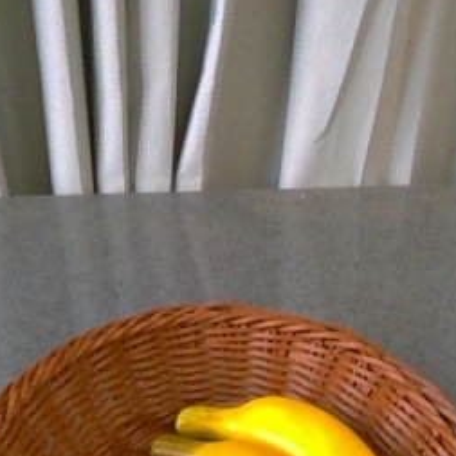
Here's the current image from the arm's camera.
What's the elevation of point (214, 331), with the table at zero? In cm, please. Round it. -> It's 6 centimetres up.
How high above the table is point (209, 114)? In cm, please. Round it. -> It's 8 centimetres up.
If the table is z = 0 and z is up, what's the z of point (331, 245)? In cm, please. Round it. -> It's 0 centimetres up.
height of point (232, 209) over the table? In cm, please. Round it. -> Its height is 0 centimetres.
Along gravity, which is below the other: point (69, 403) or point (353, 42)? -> Point (69, 403) is lower.
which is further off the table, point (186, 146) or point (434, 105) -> It's point (434, 105).
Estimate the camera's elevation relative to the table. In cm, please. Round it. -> The camera is at 31 centimetres.
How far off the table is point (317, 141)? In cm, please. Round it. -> It's 5 centimetres up.
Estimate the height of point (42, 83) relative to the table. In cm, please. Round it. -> It's 10 centimetres up.
